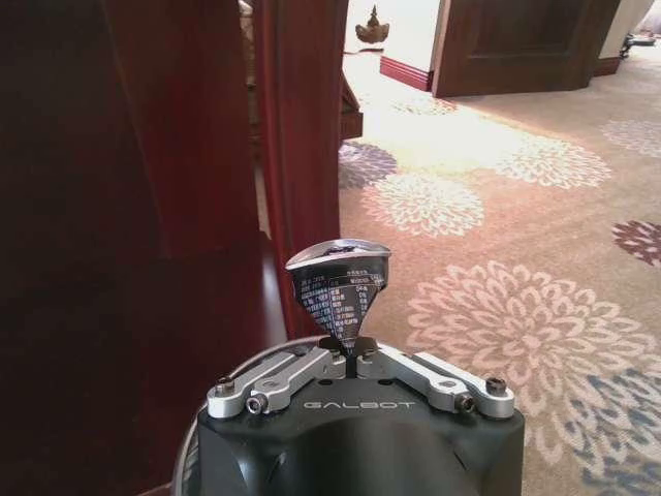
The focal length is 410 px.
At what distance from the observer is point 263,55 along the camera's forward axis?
0.32m

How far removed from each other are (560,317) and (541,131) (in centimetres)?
105.4

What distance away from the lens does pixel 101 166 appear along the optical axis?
64.9 centimetres

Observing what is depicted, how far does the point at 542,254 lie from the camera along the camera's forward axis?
0.93m

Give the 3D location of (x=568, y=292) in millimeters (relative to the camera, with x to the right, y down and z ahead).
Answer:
(507, 86, 831)

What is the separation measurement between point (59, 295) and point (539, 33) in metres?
2.10

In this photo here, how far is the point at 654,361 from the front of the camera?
696 millimetres

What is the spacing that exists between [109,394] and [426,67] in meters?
1.87

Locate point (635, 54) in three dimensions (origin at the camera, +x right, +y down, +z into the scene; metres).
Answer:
(2.160, -1.371, 2.772)

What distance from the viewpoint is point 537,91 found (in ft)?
6.49

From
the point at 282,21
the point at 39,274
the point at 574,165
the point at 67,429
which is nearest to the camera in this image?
the point at 282,21

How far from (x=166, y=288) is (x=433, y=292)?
1.692 feet

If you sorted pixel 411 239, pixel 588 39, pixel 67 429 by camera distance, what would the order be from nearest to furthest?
pixel 67 429, pixel 411 239, pixel 588 39

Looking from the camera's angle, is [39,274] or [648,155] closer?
[39,274]

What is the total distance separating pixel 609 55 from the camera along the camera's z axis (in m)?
2.22

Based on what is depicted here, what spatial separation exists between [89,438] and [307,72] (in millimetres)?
504

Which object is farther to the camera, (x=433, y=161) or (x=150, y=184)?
(x=433, y=161)

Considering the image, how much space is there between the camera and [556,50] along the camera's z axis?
187.8cm

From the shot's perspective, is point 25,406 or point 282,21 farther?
point 25,406

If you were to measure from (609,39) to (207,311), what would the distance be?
2.60m

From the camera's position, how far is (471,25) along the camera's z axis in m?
1.69

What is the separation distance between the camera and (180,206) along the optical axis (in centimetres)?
73.8

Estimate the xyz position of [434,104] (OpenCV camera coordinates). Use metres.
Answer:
(0.488, -0.654, 1.791)
